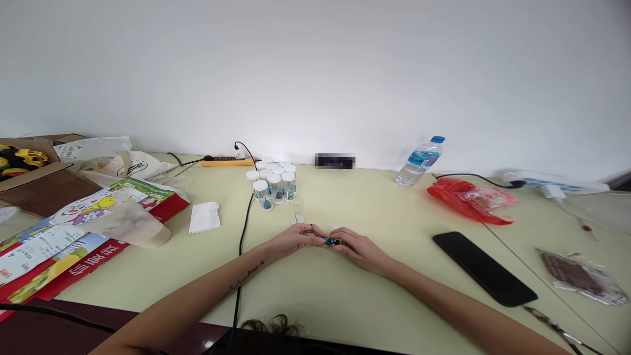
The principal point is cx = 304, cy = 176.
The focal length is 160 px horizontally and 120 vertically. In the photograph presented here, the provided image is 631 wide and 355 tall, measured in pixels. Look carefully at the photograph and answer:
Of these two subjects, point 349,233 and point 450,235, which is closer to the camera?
point 349,233

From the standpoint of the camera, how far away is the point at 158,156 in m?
0.72

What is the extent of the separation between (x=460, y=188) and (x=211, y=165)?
914 millimetres

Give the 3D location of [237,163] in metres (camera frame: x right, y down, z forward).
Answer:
(-0.283, -0.072, 0.659)

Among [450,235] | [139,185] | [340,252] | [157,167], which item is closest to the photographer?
[340,252]

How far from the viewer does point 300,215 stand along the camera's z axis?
42.6 cm

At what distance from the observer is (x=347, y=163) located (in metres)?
0.63

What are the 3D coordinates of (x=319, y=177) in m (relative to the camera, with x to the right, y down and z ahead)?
(0.058, 0.010, 0.606)

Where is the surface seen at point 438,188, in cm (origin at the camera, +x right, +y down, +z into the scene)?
(40.6, 5.0, 47.2)

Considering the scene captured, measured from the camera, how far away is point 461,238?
37.9cm

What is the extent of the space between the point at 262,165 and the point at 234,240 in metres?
0.26

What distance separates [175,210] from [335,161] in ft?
1.89

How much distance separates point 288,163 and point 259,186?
0.14 metres

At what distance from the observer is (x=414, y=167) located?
52.7 cm

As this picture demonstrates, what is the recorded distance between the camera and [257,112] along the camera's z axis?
81.6 cm

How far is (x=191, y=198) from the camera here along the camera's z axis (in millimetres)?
493

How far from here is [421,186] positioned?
1.858ft

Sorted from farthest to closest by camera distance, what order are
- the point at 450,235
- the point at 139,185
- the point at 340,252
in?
the point at 139,185 > the point at 450,235 > the point at 340,252

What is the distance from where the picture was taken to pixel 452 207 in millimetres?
450

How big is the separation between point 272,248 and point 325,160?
0.48 metres

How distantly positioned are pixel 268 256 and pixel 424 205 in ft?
1.60
